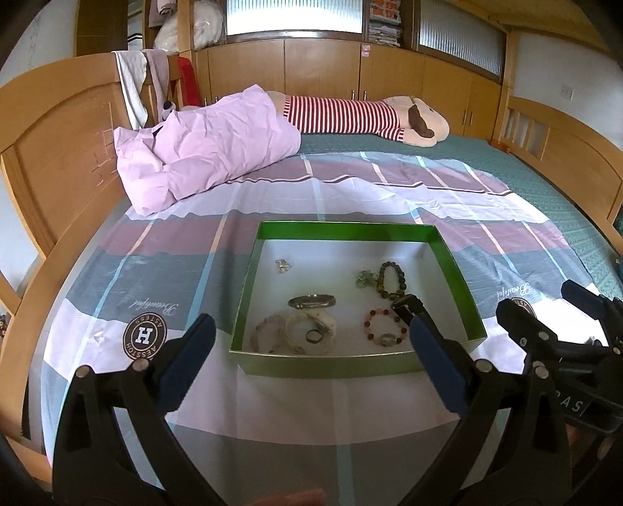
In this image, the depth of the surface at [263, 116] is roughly 64 centimetres.
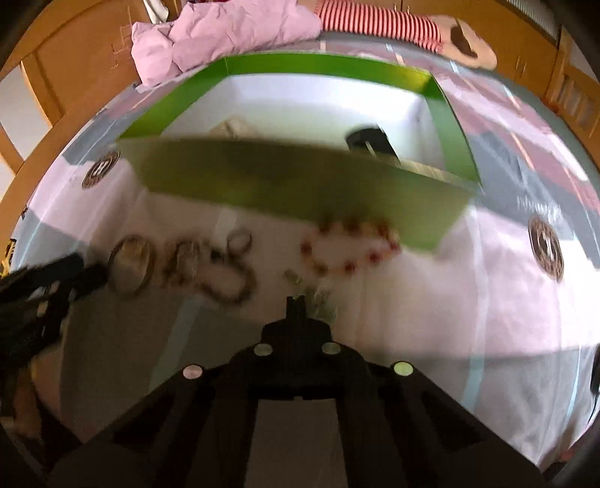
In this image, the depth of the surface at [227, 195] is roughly 17 centimetres.
